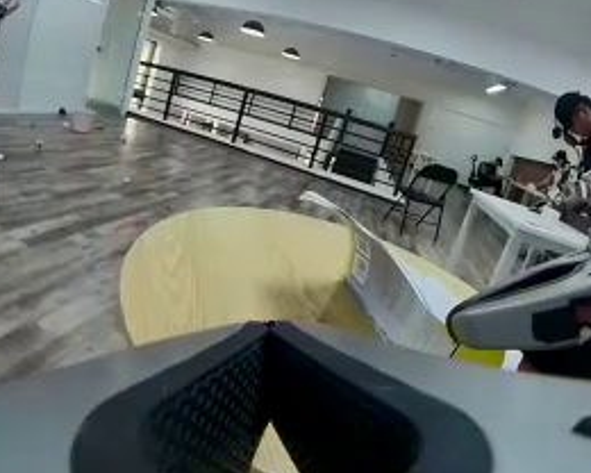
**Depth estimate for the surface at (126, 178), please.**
252 cm

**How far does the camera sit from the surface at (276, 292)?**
43 cm

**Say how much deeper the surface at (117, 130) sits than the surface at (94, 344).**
275 cm

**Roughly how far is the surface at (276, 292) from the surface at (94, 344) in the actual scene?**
97 cm

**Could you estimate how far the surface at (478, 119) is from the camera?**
502 cm

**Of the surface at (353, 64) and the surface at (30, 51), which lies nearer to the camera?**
the surface at (30, 51)

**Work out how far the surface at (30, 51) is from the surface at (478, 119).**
644 cm

